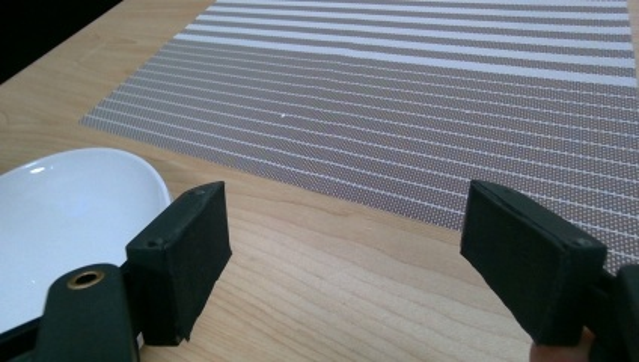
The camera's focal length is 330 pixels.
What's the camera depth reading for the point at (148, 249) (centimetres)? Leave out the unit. 6
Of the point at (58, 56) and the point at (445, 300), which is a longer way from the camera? point at (58, 56)
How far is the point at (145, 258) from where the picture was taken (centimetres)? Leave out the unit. 6
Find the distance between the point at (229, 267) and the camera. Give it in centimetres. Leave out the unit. 20
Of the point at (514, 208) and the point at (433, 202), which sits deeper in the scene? point at (433, 202)
